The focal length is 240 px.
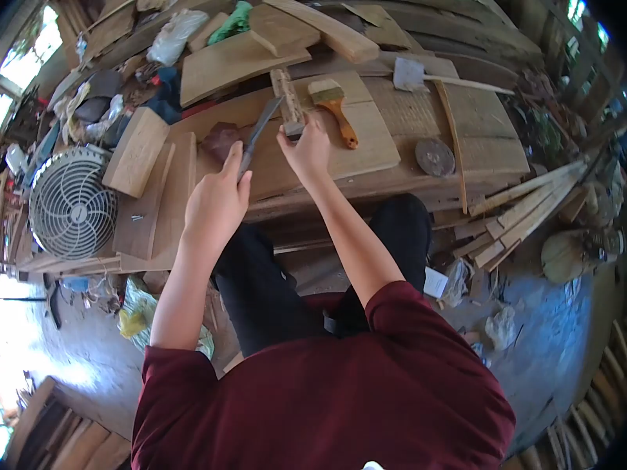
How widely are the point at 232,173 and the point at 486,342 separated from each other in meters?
1.36

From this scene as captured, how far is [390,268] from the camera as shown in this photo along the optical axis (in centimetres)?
35.1

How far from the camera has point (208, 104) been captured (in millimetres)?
525

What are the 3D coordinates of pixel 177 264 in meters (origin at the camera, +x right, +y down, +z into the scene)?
(-0.173, 0.037, 0.271)

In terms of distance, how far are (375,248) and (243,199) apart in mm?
205

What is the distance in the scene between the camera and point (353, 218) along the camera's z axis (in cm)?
37.7

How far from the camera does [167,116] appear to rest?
1.595 feet

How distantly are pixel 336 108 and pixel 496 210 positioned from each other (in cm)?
109.2

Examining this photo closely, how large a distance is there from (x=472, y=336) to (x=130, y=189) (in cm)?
146.9

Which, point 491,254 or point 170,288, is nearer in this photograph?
point 170,288

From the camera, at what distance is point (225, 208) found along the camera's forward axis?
28.4 cm

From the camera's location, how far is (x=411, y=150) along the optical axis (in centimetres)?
47.9

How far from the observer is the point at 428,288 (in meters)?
0.97

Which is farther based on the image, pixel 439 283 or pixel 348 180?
pixel 439 283

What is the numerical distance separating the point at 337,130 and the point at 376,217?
10.15 inches

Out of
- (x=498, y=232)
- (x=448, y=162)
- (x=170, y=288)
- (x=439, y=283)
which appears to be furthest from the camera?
(x=439, y=283)

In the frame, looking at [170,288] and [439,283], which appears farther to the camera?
[439,283]

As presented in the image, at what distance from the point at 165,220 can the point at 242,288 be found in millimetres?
222

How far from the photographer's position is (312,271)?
1.07 metres

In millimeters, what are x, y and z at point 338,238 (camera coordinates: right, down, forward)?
(40, 6, 381)

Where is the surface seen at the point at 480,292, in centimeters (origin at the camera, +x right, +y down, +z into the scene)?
(85.1, 27.9, 98.4)

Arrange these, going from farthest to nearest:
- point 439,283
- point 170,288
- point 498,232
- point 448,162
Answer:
point 439,283 → point 498,232 → point 448,162 → point 170,288

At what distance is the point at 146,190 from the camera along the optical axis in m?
0.40
